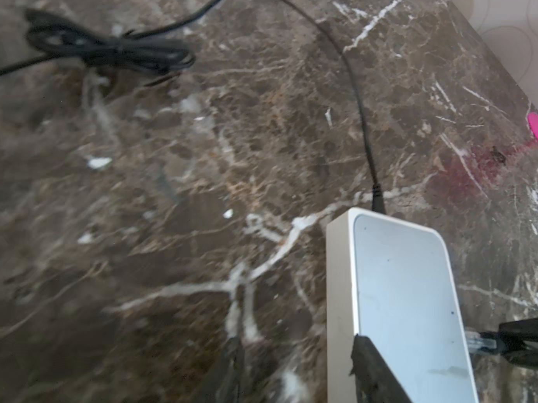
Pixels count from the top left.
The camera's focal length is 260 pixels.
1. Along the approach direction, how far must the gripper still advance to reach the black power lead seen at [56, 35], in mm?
70 millimetres
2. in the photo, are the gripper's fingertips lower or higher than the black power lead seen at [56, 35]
lower
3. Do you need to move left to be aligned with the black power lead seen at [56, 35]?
yes
